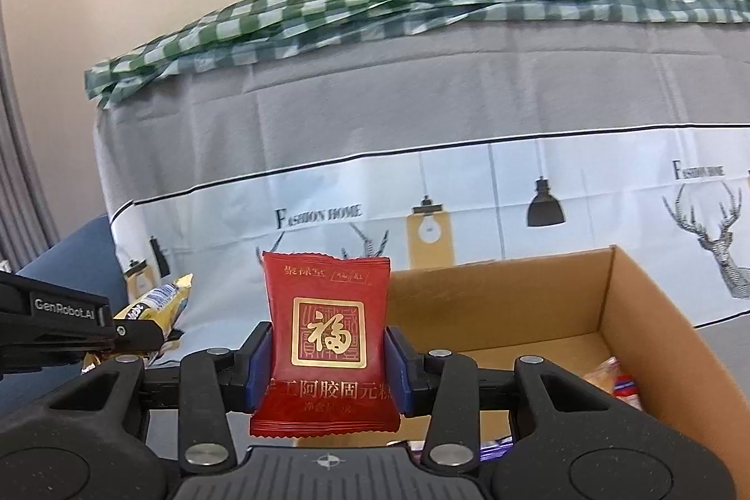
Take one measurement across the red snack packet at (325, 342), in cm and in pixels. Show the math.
Real span ≈ 5.6 cm
Edge pixels: (324, 434), (327, 255)
Span in the image = √((327 − 324)² + (434 − 255)²) = 179 px
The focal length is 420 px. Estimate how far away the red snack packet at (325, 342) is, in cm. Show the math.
Distance = focal length × real span / span in the image = 420 × 5.6 / 179 = 13.1 cm
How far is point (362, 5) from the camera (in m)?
0.511
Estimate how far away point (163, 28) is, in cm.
71.9
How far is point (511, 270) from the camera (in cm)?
36.1
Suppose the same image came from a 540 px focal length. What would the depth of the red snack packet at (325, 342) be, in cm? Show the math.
Distance = focal length × real span / span in the image = 540 × 5.6 / 179 = 16.9 cm
